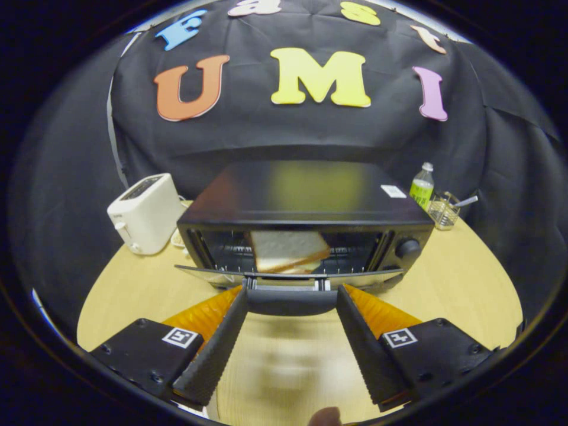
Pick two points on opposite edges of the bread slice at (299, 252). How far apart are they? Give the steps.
True span ~ 10.8 cm
Opposite edges: (252, 252), (329, 252)
Span in pixels = 329 - 252 = 77 px
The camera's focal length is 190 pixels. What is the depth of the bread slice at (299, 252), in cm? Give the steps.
Depth = focal length * true span / span in pixels = 190 * 10.8 / 77 = 26.6 cm
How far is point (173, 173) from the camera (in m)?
0.654
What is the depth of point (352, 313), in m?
0.104
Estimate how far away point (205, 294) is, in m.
0.276
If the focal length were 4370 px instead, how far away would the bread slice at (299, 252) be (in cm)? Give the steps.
Depth = focal length * true span / span in pixels = 4370 * 10.8 / 77 = 612.9 cm
